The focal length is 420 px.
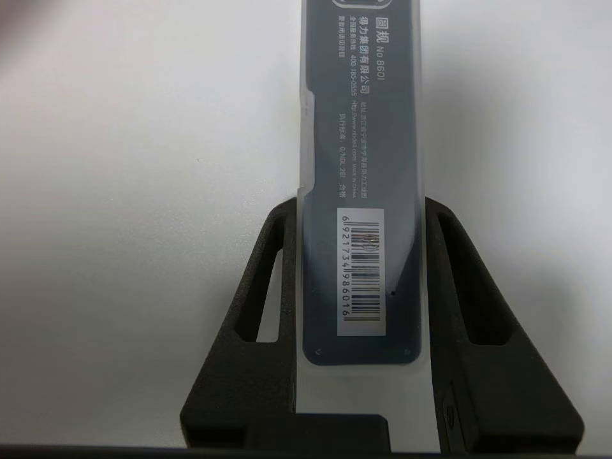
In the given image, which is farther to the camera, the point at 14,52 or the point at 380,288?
the point at 14,52

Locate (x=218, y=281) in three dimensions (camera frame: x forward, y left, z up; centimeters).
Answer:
(13.0, 2.7, -1.6)

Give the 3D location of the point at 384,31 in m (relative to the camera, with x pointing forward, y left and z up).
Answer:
(0.111, -0.021, 0.054)

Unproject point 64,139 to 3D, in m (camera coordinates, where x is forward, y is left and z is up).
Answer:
(0.135, 0.078, 0.029)

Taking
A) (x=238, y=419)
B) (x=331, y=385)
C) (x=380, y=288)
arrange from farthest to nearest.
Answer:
(x=331, y=385) > (x=380, y=288) > (x=238, y=419)

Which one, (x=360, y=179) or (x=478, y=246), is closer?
(x=360, y=179)

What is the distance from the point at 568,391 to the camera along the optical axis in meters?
0.130

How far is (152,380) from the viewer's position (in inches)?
4.94

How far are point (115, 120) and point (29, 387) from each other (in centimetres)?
8.5

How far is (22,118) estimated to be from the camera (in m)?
0.135

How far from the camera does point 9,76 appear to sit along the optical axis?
0.137 m

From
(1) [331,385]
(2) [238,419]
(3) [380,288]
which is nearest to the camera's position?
(2) [238,419]

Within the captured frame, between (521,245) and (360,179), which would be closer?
(360,179)

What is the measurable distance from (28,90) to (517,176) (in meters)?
0.165

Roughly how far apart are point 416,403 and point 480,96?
4.17 inches

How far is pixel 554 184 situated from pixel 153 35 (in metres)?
0.146

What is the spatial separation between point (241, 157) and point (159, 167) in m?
0.026

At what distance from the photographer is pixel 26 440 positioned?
0.122 metres

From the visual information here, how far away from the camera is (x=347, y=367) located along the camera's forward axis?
103 mm

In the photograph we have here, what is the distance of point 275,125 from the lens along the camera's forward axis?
0.454ft

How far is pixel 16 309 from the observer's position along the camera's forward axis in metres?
0.127

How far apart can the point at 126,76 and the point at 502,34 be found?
0.132m

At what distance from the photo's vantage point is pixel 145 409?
0.124 metres
